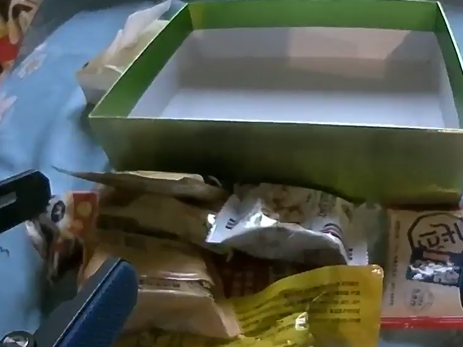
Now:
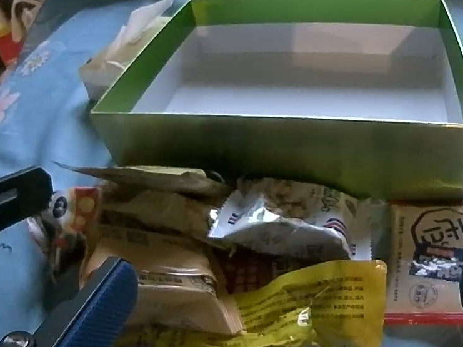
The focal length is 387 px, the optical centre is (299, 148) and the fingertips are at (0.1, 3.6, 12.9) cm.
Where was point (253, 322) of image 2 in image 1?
[251, 326]
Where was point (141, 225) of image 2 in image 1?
[139, 229]
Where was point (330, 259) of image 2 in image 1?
[326, 264]
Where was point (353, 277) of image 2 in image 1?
[349, 281]
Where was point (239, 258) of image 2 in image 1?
[236, 263]
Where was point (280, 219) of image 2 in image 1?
[277, 224]
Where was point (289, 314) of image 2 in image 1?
[286, 319]
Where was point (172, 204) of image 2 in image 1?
[170, 208]
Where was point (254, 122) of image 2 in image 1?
[251, 127]
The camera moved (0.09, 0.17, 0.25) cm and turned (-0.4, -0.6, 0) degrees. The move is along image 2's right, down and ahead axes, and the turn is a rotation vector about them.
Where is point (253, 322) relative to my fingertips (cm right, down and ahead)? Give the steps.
In image 1: (251, 326)
Lens distortion: too large to triangulate
Depth by eye ≈ 18.3 cm
Right of the camera ≈ -2.3 cm
Down from the camera ≈ 8.9 cm
From the fingertips = (right, down, depth) − fingertips = (-2.3, 8.9, 18.3) − (0.1, 3.6, 12.9) = (-2.4, 5.3, 5.4) cm
Would the fingertips close on that exact spot? no
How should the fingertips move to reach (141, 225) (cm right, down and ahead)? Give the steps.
In image 1: (139, 229)
Lens distortion: too large to triangulate
Depth by eye ≈ 22.2 cm
Right of the camera ≈ -9.8 cm
Down from the camera ≈ 4.8 cm
From the fingertips = (right, down, depth) − fingertips = (-9.8, 4.8, 22.2) − (0.1, 3.6, 12.9) = (-9.9, 1.2, 9.3) cm
Would the fingertips close on that exact spot? no
